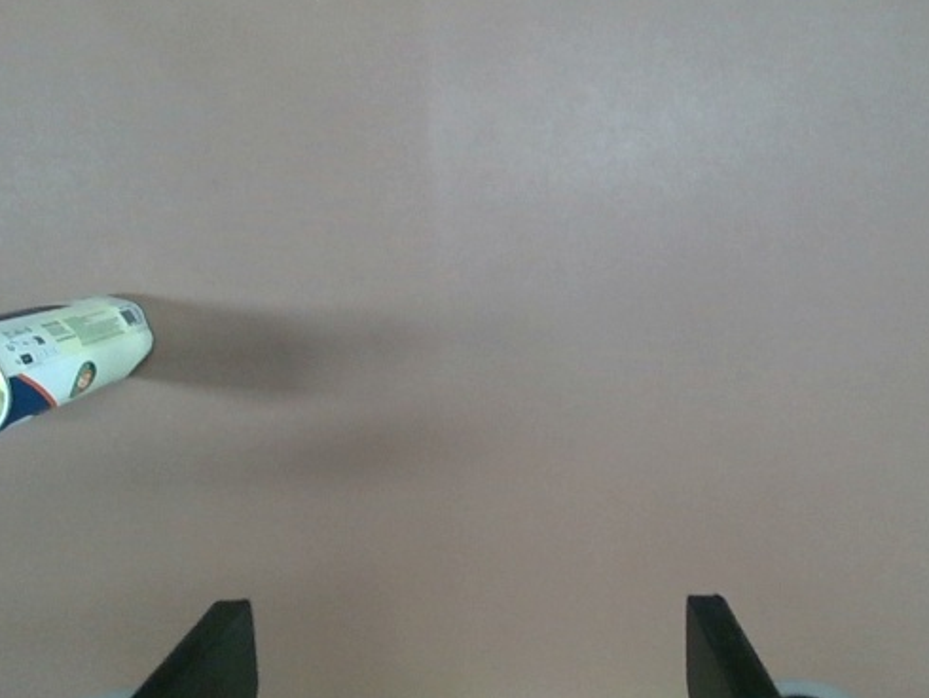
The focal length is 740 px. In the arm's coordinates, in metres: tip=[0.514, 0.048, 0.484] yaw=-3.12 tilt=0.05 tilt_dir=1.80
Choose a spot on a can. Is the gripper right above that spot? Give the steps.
Can: pixel (8, 391)
Spot straight below the gripper: (496, 320)
Offset right in the picture ~ -0.293 m
Offset up in the picture ~ -0.013 m
Picture right, in the arm's axes = (cos(yaw), sin(yaw)) = (cos(-3.12), sin(-3.12)) = (-1.000, -0.022)
Picture up, in the arm's axes = (-sin(yaw), cos(yaw)) = (0.022, -1.000)
Move = offset right * picture right + offset up * picture up = -0.293 * (-1.000, -0.022) + (-0.013) * (0.022, -1.000) = (0.293, 0.019) m
Goal = tip + move = (0.514, 0.048) + (0.293, 0.019) = (0.807, 0.067) m
Distance to move = sqrt(0.293**2 + 0.019**2) = 0.294 m
Lined up (within 0.02 m)? 0.294 >= 0.02, so no
